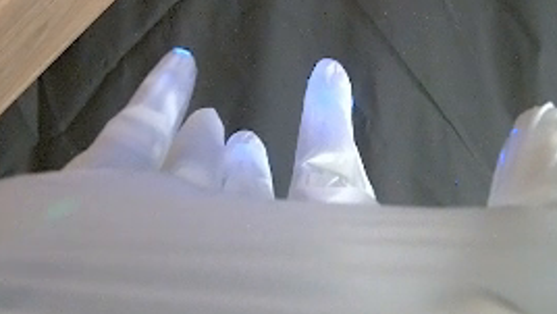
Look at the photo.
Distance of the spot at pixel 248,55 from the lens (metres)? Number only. 0.590
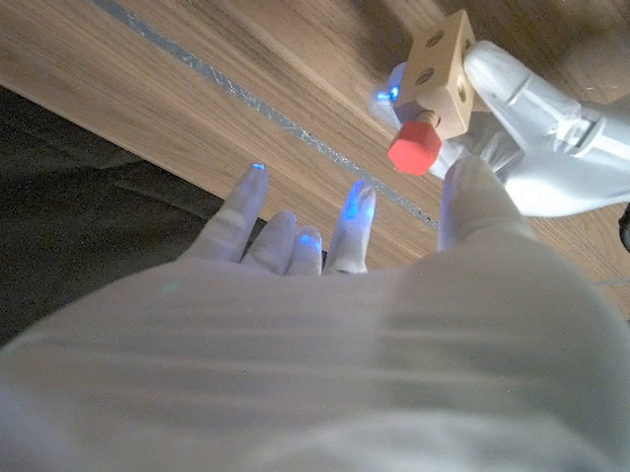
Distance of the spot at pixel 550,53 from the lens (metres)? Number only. 0.257
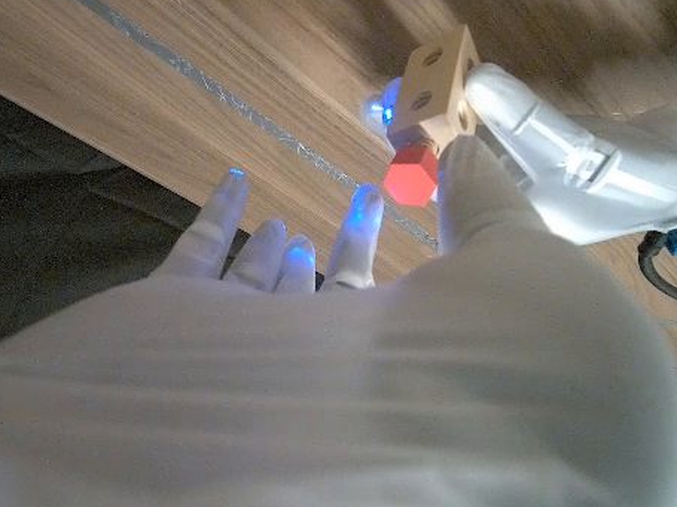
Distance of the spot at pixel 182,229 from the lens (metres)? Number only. 0.540
